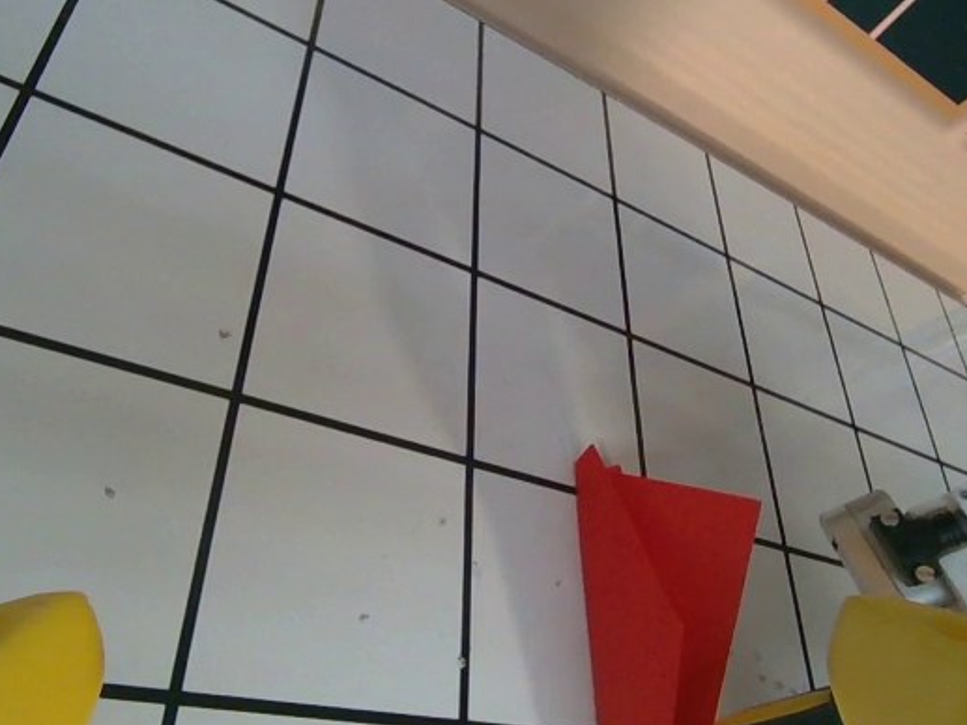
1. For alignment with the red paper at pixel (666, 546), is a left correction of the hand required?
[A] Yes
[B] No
[B]
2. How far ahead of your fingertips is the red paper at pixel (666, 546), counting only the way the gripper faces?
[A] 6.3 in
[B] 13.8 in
[A]
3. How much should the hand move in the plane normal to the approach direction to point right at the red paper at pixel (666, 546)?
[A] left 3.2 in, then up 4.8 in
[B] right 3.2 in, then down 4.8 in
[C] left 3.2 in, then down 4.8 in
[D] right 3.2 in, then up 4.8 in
[B]
